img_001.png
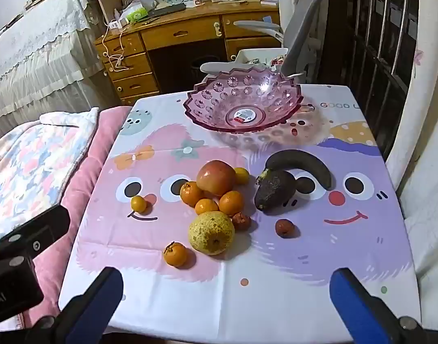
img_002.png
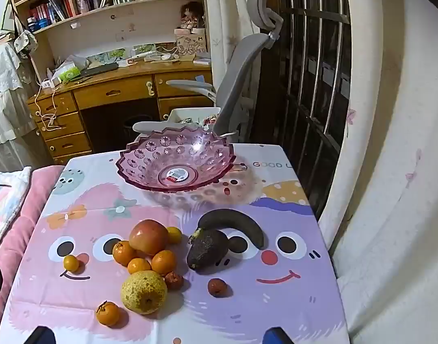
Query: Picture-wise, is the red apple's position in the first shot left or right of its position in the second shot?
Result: right
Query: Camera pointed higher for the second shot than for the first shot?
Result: yes
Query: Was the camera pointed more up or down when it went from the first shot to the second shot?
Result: up
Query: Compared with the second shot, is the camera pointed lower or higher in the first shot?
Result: lower
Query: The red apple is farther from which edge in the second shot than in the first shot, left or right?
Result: right
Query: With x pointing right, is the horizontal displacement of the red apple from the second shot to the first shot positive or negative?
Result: positive
